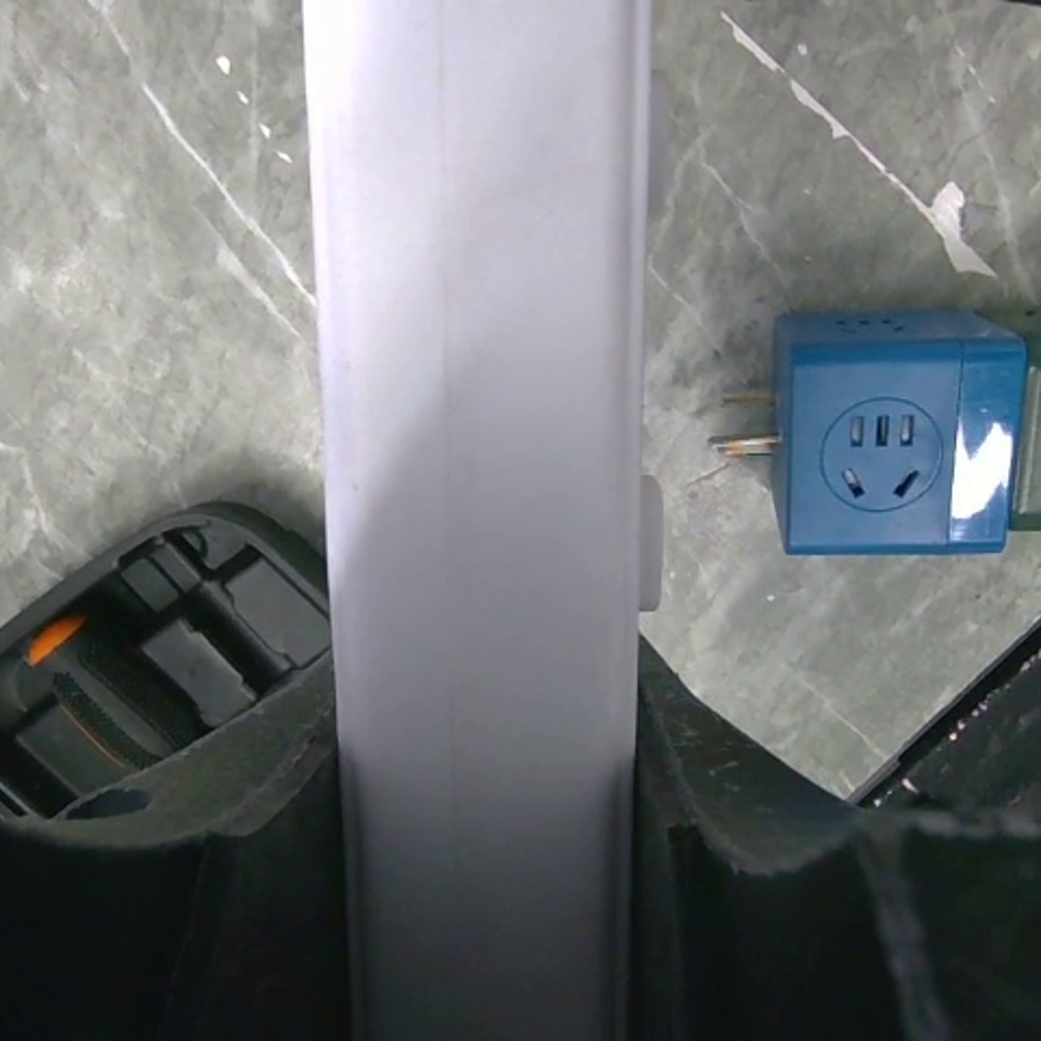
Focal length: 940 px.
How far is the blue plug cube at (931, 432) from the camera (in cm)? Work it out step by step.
True size ≈ 6.0 cm
Endpoints: (779, 432), (1018, 432)
Apparent size = 1018 − 779 = 239 px
Distance from the camera = focal length × true size ÷ apparent size = 940 × 6.0 ÷ 239 = 23.6 cm
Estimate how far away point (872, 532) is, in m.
0.255
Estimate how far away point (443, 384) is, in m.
0.080
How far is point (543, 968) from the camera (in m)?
0.093
